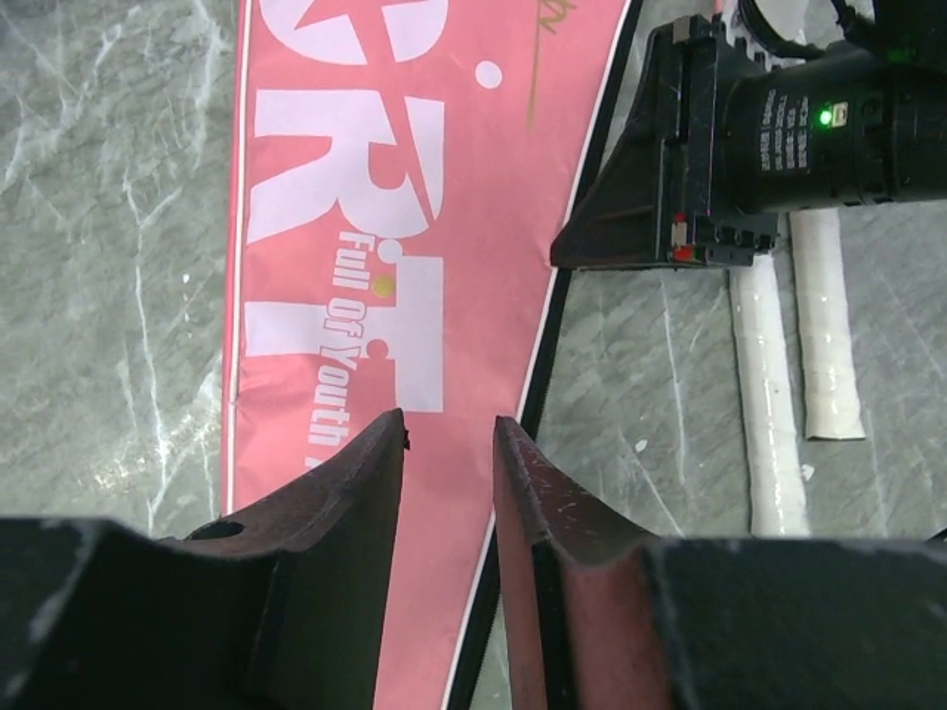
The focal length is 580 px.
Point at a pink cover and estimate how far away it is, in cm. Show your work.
Location: (412, 136)
Edges: (226, 342), (535, 356)
Size in pixels = √((535 − 226)² + (356 − 342)²) = 309 px
Actual size ≈ 16.1 cm
Distance from the camera = focal length × actual size ÷ size in pixels = 580 × 16.1 ÷ 309 = 30.2 cm
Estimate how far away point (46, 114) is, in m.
0.300
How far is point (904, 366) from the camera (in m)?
0.362
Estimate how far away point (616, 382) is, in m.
0.330
